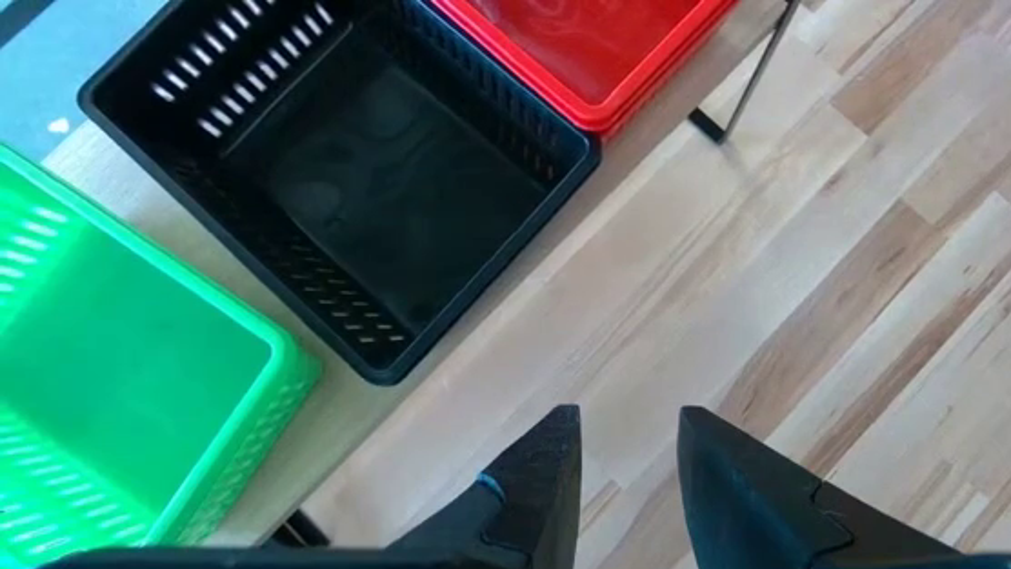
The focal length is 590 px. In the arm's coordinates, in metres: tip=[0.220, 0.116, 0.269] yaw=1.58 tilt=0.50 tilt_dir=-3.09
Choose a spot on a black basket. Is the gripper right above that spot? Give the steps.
Black basket: pixel (373, 164)
Spot straight below the gripper: (613, 426)
Gap right in the image ≈ -0.109 m
Gap up in the image ≈ 0.117 m
Image right, in the arm's axes = (cos(yaw), sin(yaw)) = (cos(1.58), sin(1.58)) = (-0.009, 1.000)
Image up, in the arm's axes = (-sin(yaw), cos(yaw)) = (-1.000, -0.009)
Move = gap right · image right + gap up · image up = -0.109 · (-0.009, 1.000) + 0.117 · (-1.000, -0.009) = (-0.116, -0.110) m
Goal = tip + move = (0.220, 0.116) + (-0.116, -0.110) = (0.104, 0.006) m
Distance to move = √((-0.116)² + (-0.110)²) = 0.160 m
Lined up (within 0.02 m)? 0.160 ≥ 0.02, so no
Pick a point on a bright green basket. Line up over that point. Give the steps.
Bright green basket: pixel (155, 380)
Spot straight below the gripper: (613, 426)
Gap right in the image ≈ -0.197 m
Gap up in the image ≈ 0.020 m
Image right, in the arm's axes = (cos(yaw), sin(yaw)) = (cos(1.58), sin(1.58)) = (-0.009, 1.000)
Image up, in the arm's axes = (-sin(yaw), cos(yaw)) = (-1.000, -0.009)
Move = gap right · image right + gap up · image up = -0.197 · (-0.009, 1.000) + 0.020 · (-1.000, -0.009) = (-0.018, -0.197) m
Goal = tip + move = (0.220, 0.116) + (-0.018, -0.197) = (0.202, -0.081) m
Distance to move = √((-0.018)² + (-0.197)²) = 0.198 m
Already lined up (within 0.02 m)? 0.198 ≥ 0.02, so no
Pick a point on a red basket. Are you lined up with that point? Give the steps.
Red basket: pixel (595, 51)
Spot straight below the gripper: (613, 426)
Gap right in the image ≈ -0.009 m
Gap up in the image ≈ 0.165 m
Image right, in the arm's axes = (cos(yaw), sin(yaw)) = (cos(1.58), sin(1.58)) = (-0.009, 1.000)
Image up, in the arm's axes = (-sin(yaw), cos(yaw)) = (-1.000, -0.009)
Move = gap right · image right + gap up · image up = -0.009 · (-0.009, 1.000) + 0.165 · (-1.000, -0.009) = (-0.165, -0.010) m
Goal = tip + move = (0.220, 0.116) + (-0.165, -0.010) = (0.055, 0.106) m
Distance to move = √((-0.165)² + (-0.010)²) = 0.165 m
Lined up (within 0.02 m)? 0.165 ≥ 0.02, so no
